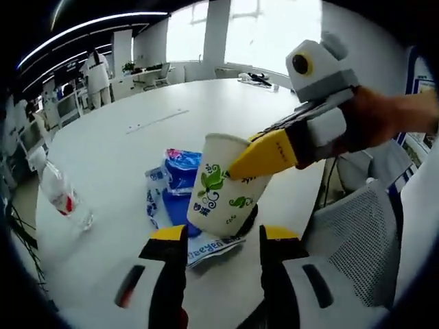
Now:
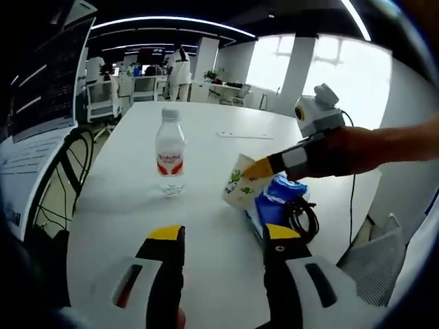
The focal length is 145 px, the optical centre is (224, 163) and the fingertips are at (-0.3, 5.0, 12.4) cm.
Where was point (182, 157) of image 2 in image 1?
[66, 192]
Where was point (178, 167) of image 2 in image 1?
[70, 202]
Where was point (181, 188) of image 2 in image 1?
[91, 216]
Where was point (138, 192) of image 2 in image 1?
[66, 237]
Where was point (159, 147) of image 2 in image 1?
[46, 193]
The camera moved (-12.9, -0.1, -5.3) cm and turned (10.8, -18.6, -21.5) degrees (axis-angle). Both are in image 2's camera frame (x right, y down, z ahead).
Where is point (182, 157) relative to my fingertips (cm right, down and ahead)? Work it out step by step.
In image 1: (66, 192)
Lens distortion: too large to triangulate
Depth by eye ≈ 23.9 cm
Right of the camera ≈ -7.1 cm
Down from the camera ≈ -0.9 cm
From the fingertips = (right, down, depth) - fingertips = (-7.1, -0.9, 23.9) - (-0.3, 5.0, 12.4) = (-6.8, -5.9, 11.5) cm
Between the fingers? no
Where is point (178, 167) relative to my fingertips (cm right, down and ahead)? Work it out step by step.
In image 1: (70, 202)
Lens distortion: too large to triangulate
Depth by eye ≈ 24.2 cm
Right of the camera = (x - centre x) * depth / focal length = (178 - 224) * 24.2 / 145 = -7.7 cm
Down from the camera = (y - centre y) * depth / focal length = (167 - 163) * 24.2 / 145 = 0.7 cm
From the fingertips = (right, down, depth) - fingertips = (-7.7, 0.7, 24.2) - (-0.3, 5.0, 12.4) = (-7.4, -4.3, 11.8) cm
Between the fingers? no
